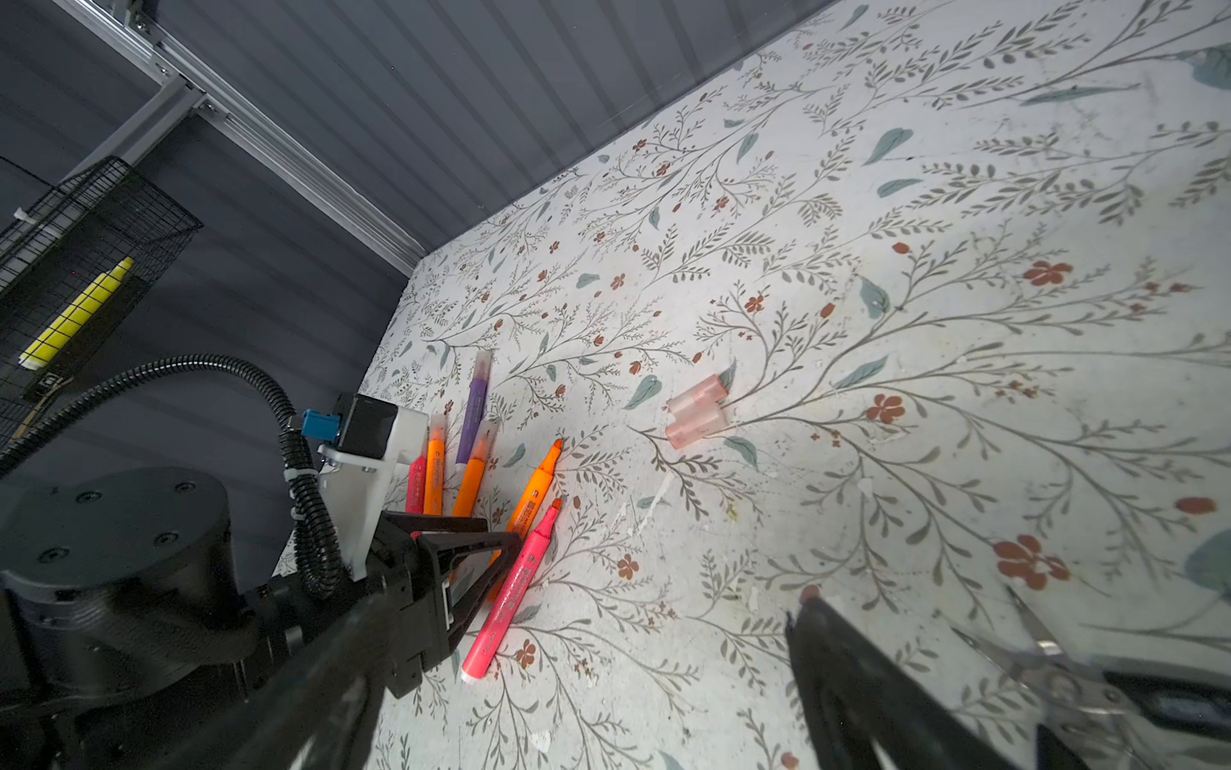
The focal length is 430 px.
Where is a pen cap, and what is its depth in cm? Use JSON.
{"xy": [703, 421], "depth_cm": 26.4}
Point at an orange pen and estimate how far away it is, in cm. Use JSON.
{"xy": [485, 437], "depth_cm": 39.9}
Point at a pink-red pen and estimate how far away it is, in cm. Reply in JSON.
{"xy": [510, 595], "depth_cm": 29.0}
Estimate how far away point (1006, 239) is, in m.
0.217
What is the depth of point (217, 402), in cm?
59.1
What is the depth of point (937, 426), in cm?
19.9
